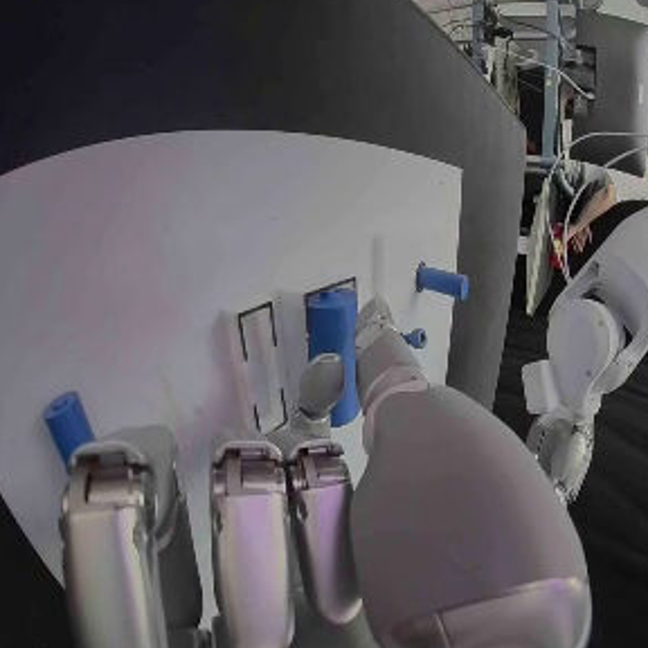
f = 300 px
- farther item, the point at (190, 248) vs the blue peg at (331, 322): The blue peg at (331, 322)
- depth at the point at (237, 383): 150 mm
- viewer distance to the point at (633, 320): 221 mm
- nearer item, the point at (633, 471) vs the point at (113, 237): The point at (113, 237)
- Euclidean the blue peg at (331, 322)–the point at (300, 149): 77 mm
- closer to viewer the point at (300, 149) vs the point at (496, 232): The point at (300, 149)
- est. distance the point at (496, 232) to the point at (190, 248): 466 mm
